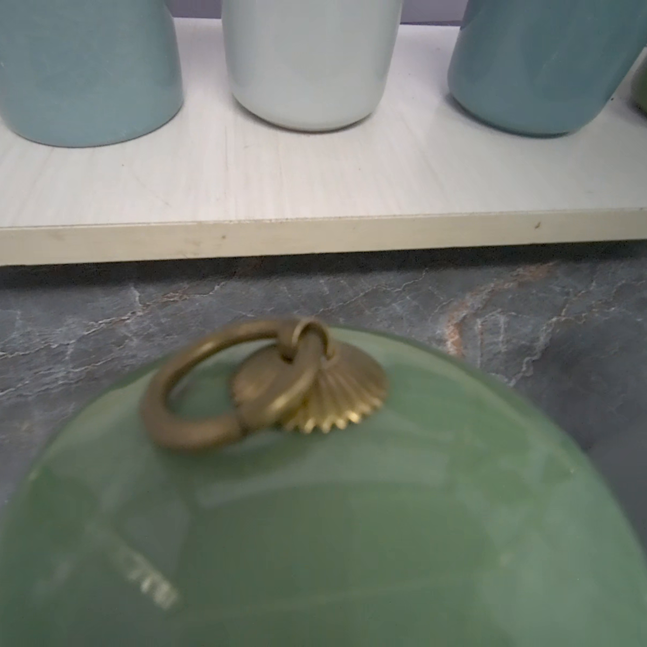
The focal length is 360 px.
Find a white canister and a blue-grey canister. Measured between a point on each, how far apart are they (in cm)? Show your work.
White canister: at (308, 50), depth ≈ 13.5 cm
Blue-grey canister: at (77, 63), depth ≈ 12.4 cm
Offset across the image ≈ 8.0 cm
Depth offset = 13.5 - 12.4 = 1.1 cm
Straight-line distance = √(offset across the image² + depth offset²) = √(8.0² + 1.1²) = 8.1 cm
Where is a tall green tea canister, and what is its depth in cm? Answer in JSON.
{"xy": [117, 553], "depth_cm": 3.8}
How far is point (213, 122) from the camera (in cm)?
16.3
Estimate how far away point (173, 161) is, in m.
0.14
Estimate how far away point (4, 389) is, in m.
0.15
